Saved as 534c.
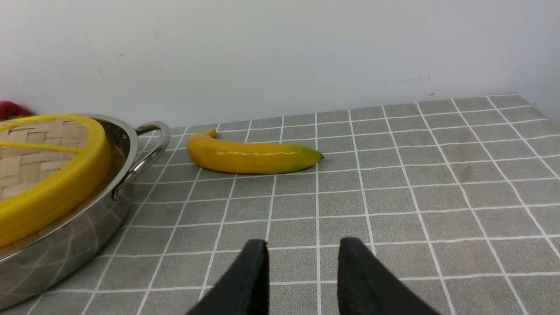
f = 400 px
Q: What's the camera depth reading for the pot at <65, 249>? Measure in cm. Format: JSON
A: {"estimate_cm": 33.4}
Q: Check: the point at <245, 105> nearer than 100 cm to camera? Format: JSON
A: {"estimate": true}
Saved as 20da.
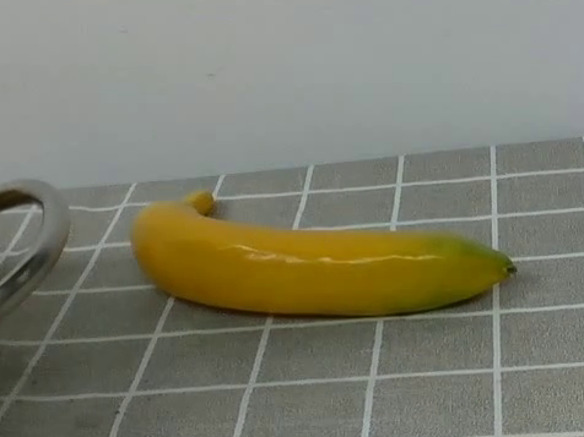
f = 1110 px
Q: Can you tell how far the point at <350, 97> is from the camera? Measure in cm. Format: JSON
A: {"estimate_cm": 55.7}
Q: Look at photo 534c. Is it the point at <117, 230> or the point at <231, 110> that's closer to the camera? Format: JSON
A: {"estimate": "point at <117, 230>"}
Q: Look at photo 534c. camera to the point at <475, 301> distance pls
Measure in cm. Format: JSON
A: {"estimate_cm": 28.7}
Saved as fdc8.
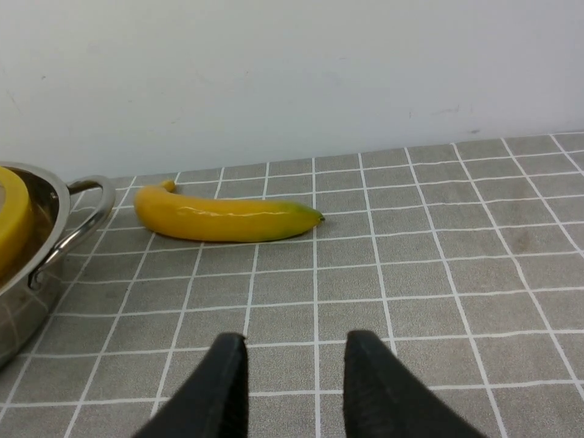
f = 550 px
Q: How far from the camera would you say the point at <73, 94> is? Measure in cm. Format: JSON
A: {"estimate_cm": 52.9}
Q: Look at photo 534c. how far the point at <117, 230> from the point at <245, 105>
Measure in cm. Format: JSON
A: {"estimate_cm": 24.1}
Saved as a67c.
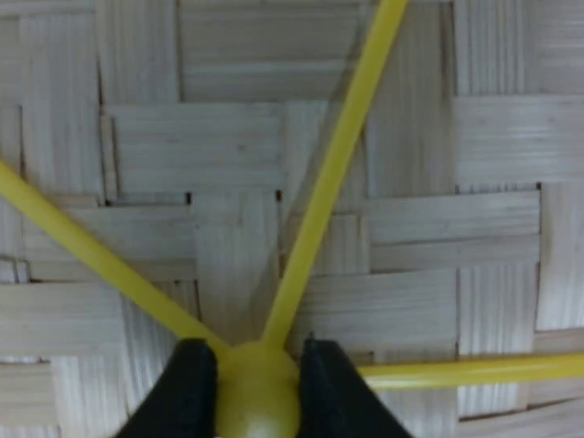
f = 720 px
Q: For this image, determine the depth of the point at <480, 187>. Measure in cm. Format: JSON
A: {"estimate_cm": 13.3}
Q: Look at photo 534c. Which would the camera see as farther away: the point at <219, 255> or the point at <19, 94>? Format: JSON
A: {"estimate": "point at <19, 94>"}
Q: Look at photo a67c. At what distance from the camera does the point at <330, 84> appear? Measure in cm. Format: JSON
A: {"estimate_cm": 12.7}
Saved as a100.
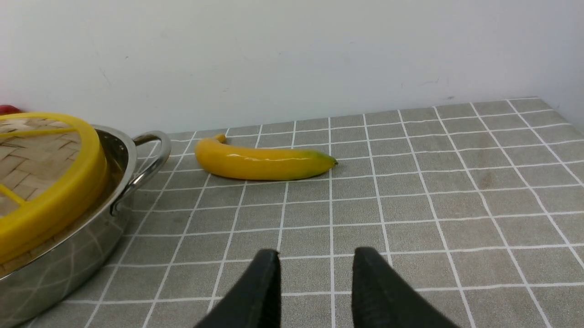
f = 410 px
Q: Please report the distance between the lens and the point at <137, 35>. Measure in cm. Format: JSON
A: {"estimate_cm": 50.4}
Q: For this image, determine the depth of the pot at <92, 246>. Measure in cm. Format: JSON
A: {"estimate_cm": 35.4}
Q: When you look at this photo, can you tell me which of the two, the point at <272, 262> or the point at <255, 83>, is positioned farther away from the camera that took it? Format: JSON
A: {"estimate": "point at <255, 83>"}
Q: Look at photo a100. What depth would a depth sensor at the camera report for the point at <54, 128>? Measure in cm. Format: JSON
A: {"estimate_cm": 41.7}
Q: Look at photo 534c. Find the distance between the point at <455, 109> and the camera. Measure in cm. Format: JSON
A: {"estimate_cm": 51.5}
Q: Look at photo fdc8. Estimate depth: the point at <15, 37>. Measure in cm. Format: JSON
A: {"estimate_cm": 49.6}
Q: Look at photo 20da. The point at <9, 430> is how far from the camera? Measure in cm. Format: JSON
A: {"estimate_cm": 44.6}
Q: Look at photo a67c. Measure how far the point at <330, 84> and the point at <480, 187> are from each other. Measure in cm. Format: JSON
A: {"estimate_cm": 3.3}
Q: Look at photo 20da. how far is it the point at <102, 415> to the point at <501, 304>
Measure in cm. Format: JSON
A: {"estimate_cm": 16.4}
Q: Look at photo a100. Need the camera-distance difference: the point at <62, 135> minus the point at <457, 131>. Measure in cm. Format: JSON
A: {"estimate_cm": -7.2}
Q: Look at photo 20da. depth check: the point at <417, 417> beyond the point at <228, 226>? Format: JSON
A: {"estimate": false}
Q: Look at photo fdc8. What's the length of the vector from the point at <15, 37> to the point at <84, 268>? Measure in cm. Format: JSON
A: {"estimate_cm": 22.2}
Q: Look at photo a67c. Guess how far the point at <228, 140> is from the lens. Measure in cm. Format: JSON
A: {"estimate_cm": 12.7}
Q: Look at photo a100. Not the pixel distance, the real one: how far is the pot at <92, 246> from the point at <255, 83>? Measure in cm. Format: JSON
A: {"estimate_cm": 28.4}
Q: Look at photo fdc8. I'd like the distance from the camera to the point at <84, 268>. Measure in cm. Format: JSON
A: {"estimate_cm": 46.1}
